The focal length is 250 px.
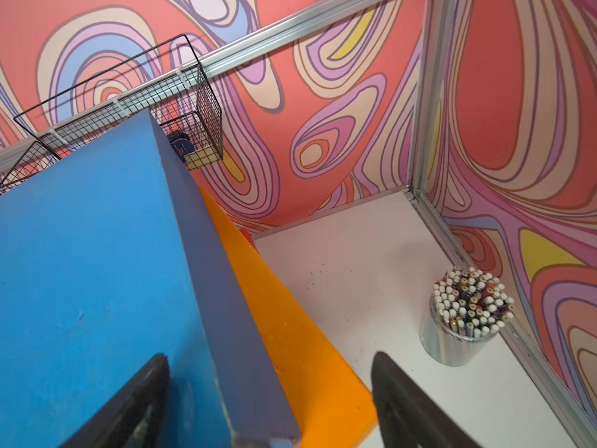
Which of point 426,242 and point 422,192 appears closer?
point 426,242

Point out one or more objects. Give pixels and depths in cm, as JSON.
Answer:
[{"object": "orange box", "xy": [298, 360], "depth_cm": 20.1}, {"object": "blue lid", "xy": [43, 291], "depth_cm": 14.3}]

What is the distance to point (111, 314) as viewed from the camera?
12.2 centimetres

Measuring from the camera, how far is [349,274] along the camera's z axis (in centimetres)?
62.4

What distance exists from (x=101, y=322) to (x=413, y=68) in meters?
0.643

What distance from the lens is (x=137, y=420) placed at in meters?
0.069

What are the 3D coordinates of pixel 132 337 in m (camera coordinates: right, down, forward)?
(-0.079, 0.050, 0.111)

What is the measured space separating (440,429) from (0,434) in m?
0.176

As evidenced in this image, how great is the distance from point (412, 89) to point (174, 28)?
1.619 feet

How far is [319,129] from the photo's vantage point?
602 millimetres

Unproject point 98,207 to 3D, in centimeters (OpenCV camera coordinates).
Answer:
(-15.7, -1.2, 18.1)

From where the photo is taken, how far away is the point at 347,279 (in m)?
0.617

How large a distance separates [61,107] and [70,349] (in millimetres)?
572

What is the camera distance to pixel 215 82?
48.9cm

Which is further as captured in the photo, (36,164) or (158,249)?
(36,164)

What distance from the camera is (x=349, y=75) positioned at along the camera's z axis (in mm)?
532

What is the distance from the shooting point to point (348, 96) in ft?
1.848

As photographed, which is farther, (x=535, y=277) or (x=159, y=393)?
(x=535, y=277)
